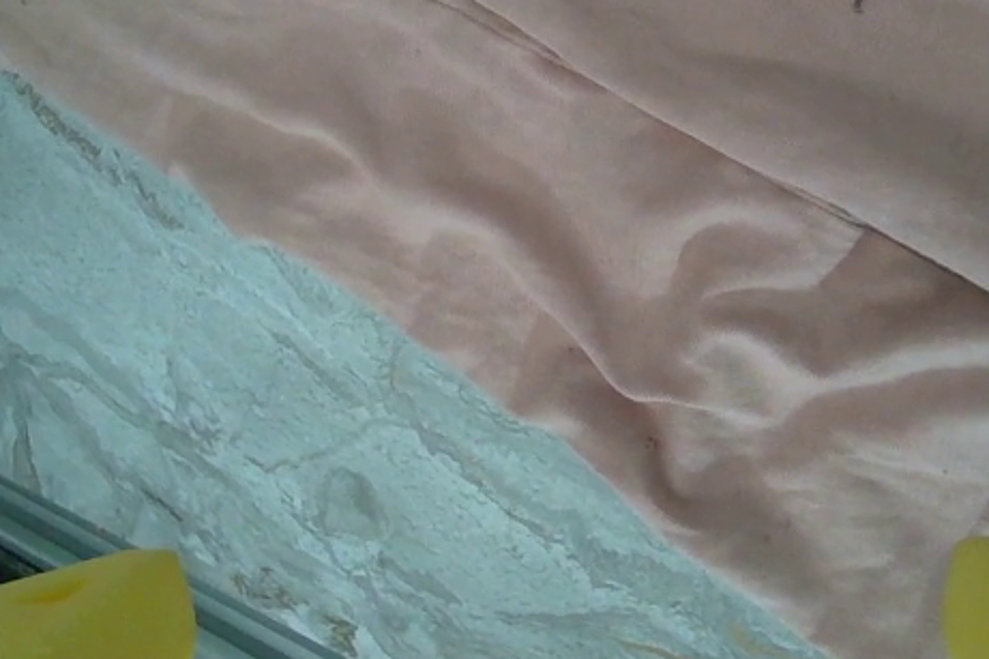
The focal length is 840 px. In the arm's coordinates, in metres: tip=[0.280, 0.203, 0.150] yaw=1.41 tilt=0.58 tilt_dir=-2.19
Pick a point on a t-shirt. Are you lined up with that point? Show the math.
T-shirt: at (730, 74)
Where the gripper would land: (832, 320)
Offset right in the picture ≈ -0.026 m
Offset up in the picture ≈ 0.058 m
Picture right, in the arm's axes = (cos(yaw), sin(yaw)) = (cos(1.41), sin(1.41)) = (0.160, 0.987)
Picture up, in the arm's axes = (-sin(yaw), cos(yaw)) = (-0.987, 0.160)
Move = offset right * picture right + offset up * picture up = -0.026 * (0.160, 0.987) + 0.058 * (-0.987, 0.160) = (-0.061, -0.016) m
New position = tip + move = (0.280, 0.203) + (-0.061, -0.016) = (0.219, 0.187) m
Distance to move = sqrt((-0.061)^2 + (-0.016)^2) = 0.063 m
Lined up (within 0.02 m)? 0.063 >= 0.02, so no
